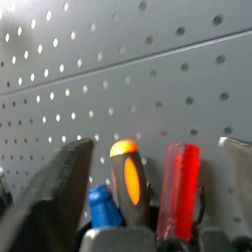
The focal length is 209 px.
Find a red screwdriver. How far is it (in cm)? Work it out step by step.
Position in the image: (179, 183)
Edge pixels: (161, 192), (196, 196)
Apparent size = √((196 - 161)² + (196 - 192)²) = 35 px
True size ≈ 2.3 cm
Distance = focal length · true size / apparent size = 209 · 2.3 / 35 = 13.7 cm
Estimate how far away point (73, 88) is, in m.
0.21
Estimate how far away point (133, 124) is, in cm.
18.3
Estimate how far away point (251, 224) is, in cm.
7.6
